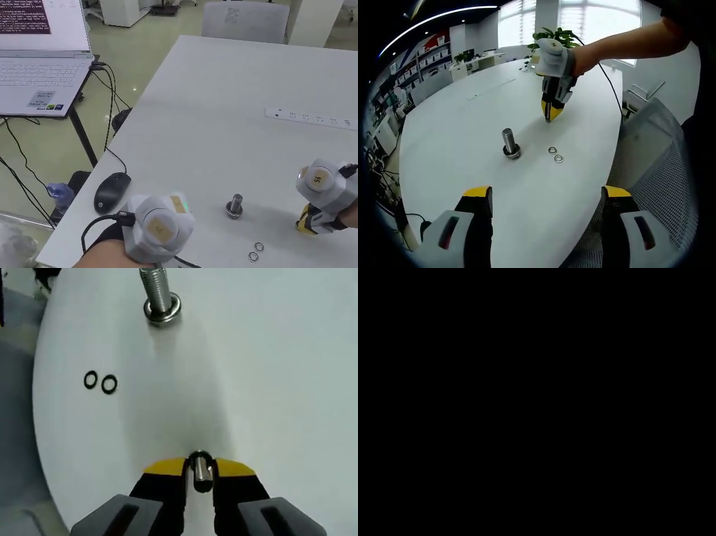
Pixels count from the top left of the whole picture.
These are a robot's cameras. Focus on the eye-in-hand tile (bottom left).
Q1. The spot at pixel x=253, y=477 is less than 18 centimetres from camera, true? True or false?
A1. True.

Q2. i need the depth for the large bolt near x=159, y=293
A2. 10.9 centimetres.

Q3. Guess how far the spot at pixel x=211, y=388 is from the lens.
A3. 14.0 centimetres.

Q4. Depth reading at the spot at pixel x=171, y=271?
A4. 16.1 centimetres.

